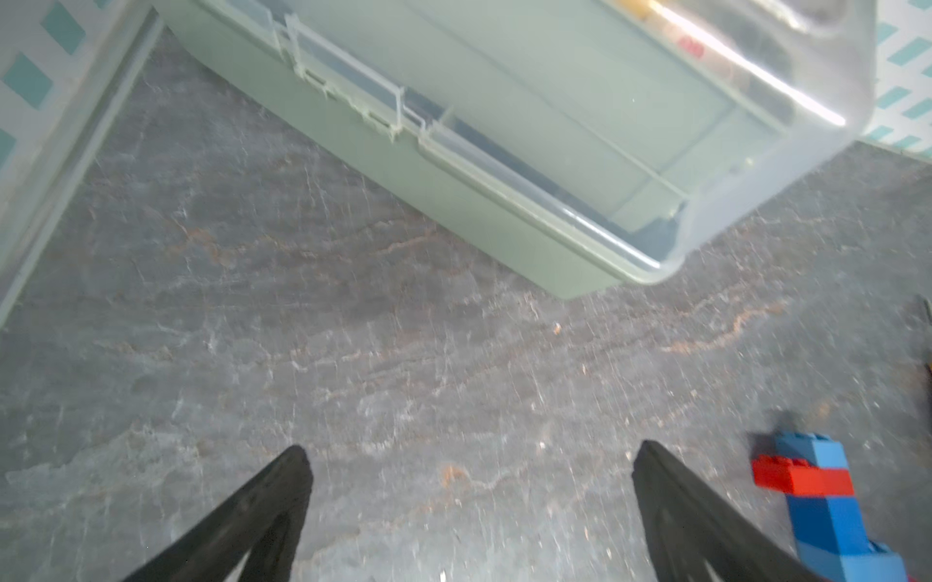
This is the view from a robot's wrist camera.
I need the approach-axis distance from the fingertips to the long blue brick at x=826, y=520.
Roughly 3.6 inches.
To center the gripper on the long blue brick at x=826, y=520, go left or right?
right
